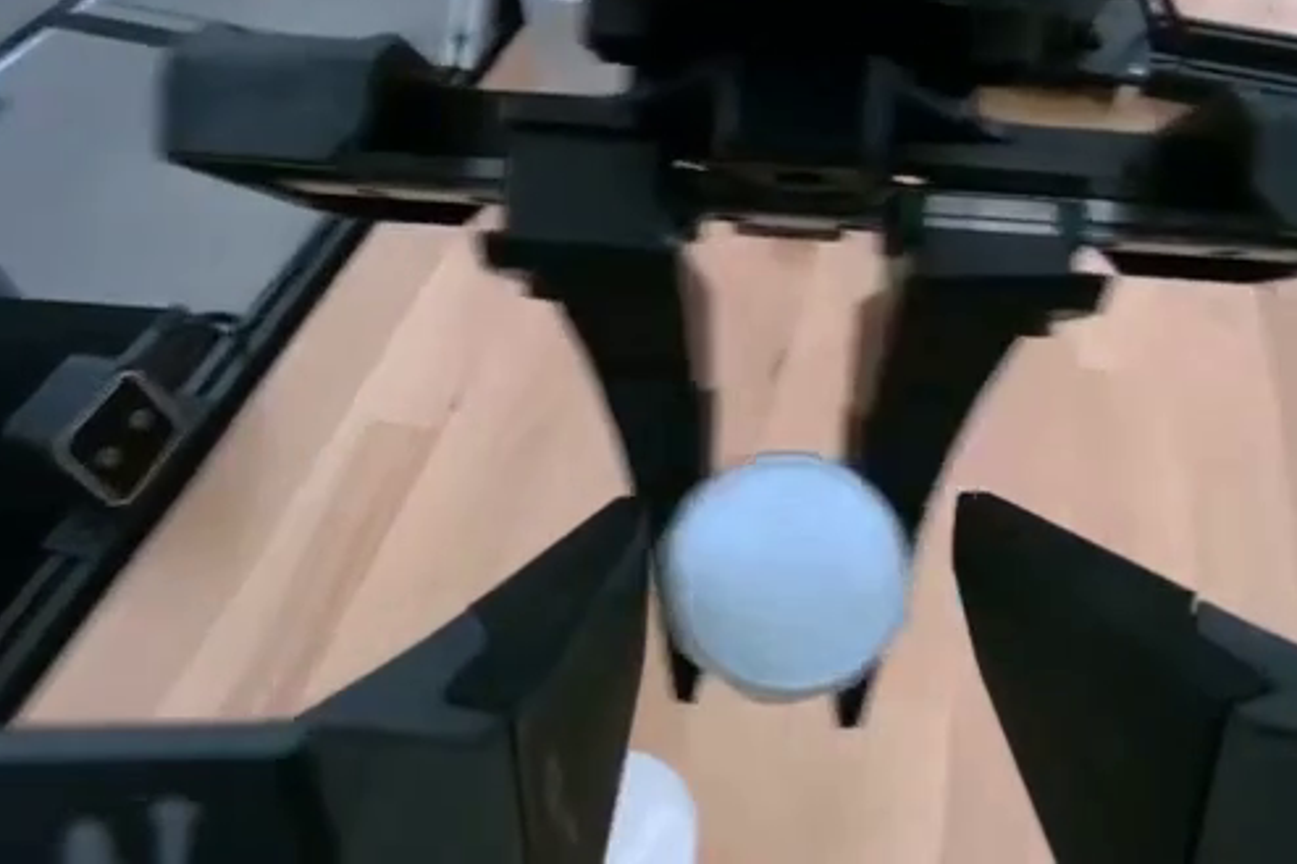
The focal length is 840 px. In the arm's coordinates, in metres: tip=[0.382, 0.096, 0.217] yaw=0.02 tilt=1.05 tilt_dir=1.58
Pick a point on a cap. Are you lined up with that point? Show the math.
Cap: at (783, 573)
Spot straight below the gripper: (814, 527)
Error right in the image ≈ -0.005 m
Error up in the image ≈ -0.012 m
Image right, in the arm's axes = (cos(yaw), sin(yaw)) = (cos(0.02), sin(0.02)) = (1.000, 0.020)
Image up, in the arm's axes = (-sin(yaw), cos(yaw)) = (-0.020, 1.000)
Move = error right · image right + error up · image up = -0.005 · (1.000, 0.020) + (-0.012) · (-0.020, 1.000) = (-0.005, -0.012) m
Goal = tip + move = (0.382, 0.096) + (-0.005, -0.012) = (0.377, 0.084) m
Distance to move = √((-0.005)² + (-0.012)²) = 0.013 m
Lined up (within 0.02 m)? 0.013 < 0.02, so yes
